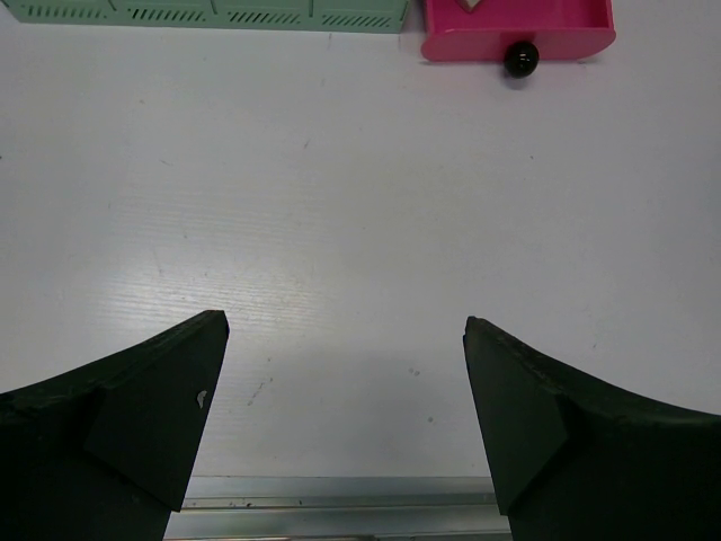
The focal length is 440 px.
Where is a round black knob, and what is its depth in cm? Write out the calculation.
Location: (522, 55)
Endpoints: (504, 60), (537, 60)
Size in the image = 537 - 504 = 33 px
Real size ~ 2.9 cm
Distance from the camera = focal length * real size / size in the image = 440 * 2.9 / 33 = 38.7 cm
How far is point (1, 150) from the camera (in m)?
0.347
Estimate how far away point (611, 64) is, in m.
0.429
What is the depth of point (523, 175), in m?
0.400
